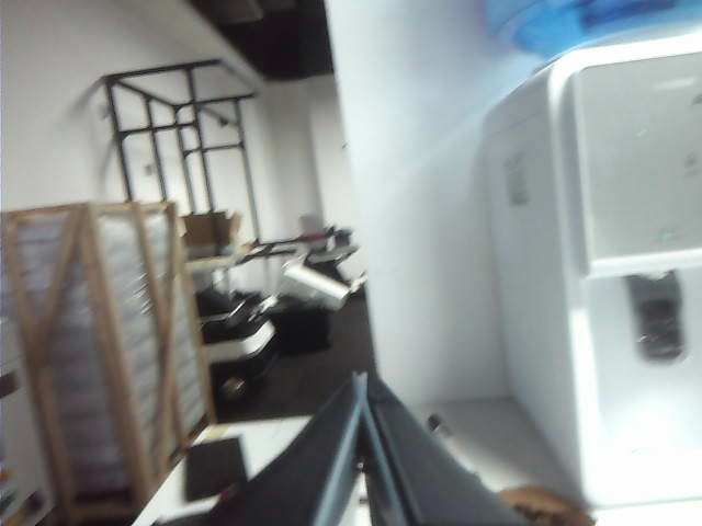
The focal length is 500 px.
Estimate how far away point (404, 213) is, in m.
0.627
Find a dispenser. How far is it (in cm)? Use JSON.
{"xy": [615, 275], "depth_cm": 37.5}
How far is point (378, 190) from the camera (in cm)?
62.1
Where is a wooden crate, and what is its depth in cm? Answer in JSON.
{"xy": [100, 352], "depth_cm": 176.8}
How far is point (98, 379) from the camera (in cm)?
179.2
